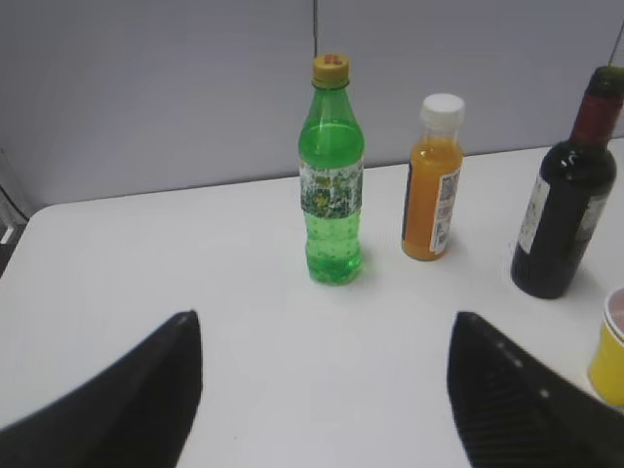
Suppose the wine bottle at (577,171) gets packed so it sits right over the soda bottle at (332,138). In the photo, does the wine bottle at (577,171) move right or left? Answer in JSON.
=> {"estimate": "left"}
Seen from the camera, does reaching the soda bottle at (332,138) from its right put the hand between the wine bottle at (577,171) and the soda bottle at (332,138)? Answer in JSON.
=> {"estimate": "yes"}
